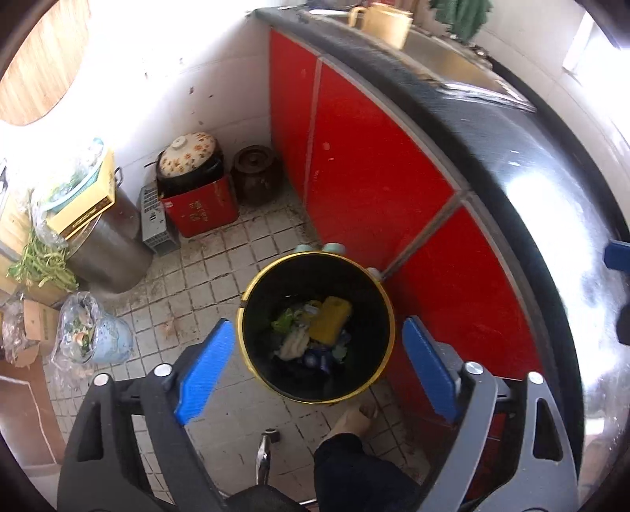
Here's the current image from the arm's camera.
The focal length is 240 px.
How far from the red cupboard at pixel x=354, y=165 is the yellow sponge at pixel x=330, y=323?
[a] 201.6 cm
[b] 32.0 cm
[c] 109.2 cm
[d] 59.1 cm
[b] 32.0 cm
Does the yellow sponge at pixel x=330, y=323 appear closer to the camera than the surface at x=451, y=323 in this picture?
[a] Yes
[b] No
[b] No
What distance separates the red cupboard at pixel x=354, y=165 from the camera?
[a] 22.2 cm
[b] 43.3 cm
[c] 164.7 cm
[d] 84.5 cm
[b] 43.3 cm
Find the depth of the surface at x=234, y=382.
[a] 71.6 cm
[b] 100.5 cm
[a] 71.6 cm
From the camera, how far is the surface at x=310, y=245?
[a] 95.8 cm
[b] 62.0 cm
[a] 95.8 cm
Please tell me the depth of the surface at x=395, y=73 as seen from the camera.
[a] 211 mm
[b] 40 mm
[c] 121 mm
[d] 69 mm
[a] 211 mm
